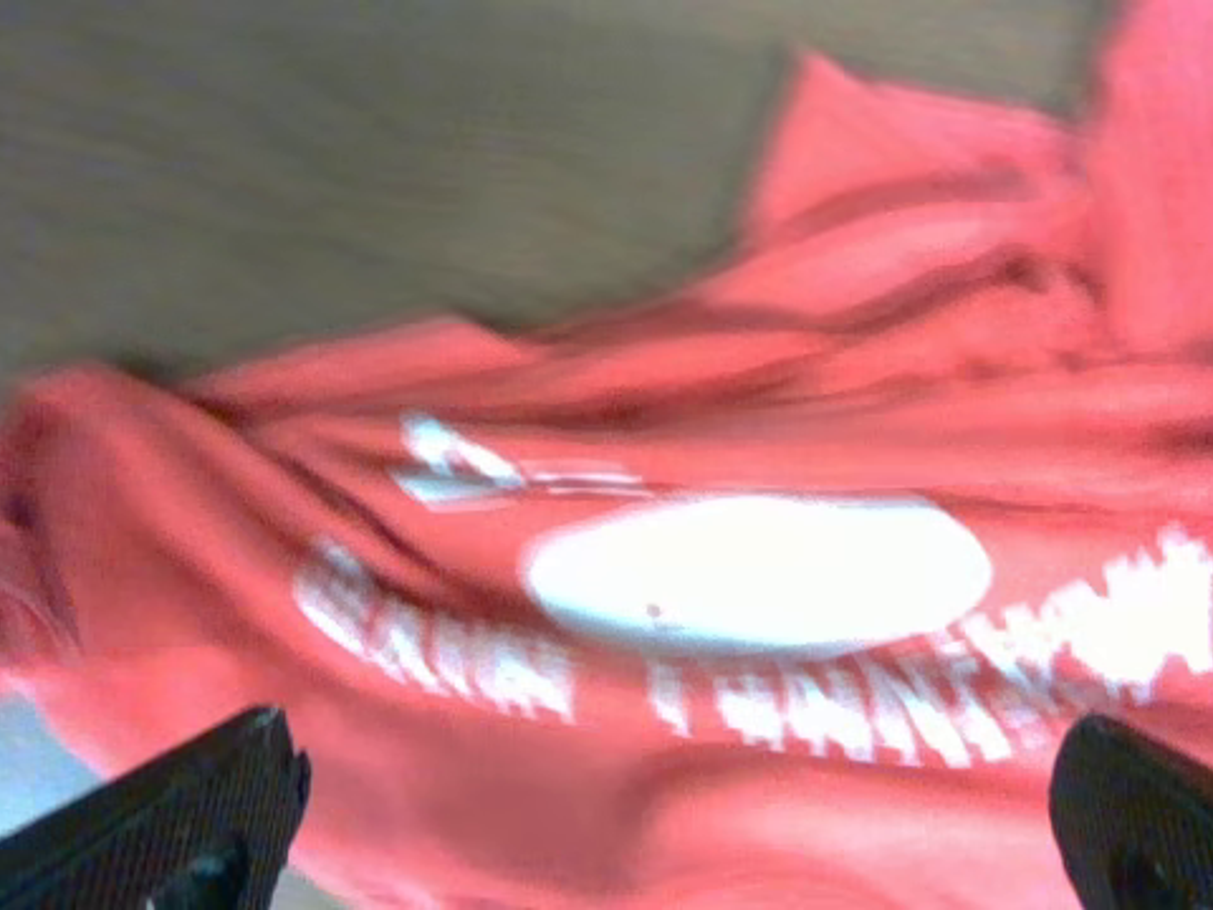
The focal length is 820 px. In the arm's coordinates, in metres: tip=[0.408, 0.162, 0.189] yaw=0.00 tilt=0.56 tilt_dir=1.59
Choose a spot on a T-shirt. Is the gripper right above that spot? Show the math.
T-shirt: at (686, 577)
Where the gripper would land: (683, 626)
Gap right in the image ≈ 0.001 m
Gap up in the image ≈ 0.017 m
Image right, in the arm's axes = (cos(yaw), sin(yaw)) = (cos(0.00), sin(0.00)) = (1.000, 0.000)
Image up, in the arm's axes = (-sin(yaw), cos(yaw)) = (0.000, 1.000)
Move = gap right · image right + gap up · image up = 0.001 · (1.000, 0.000) + 0.017 · (0.000, 1.000) = (0.001, 0.017) m
Goal = tip + move = (0.408, 0.162) + (0.001, 0.017) = (0.409, 0.179) m
Distance to move = √(0.001² + 0.017²) = 0.017 m
Lined up (within 0.02 m)? 0.017 < 0.02, so yes
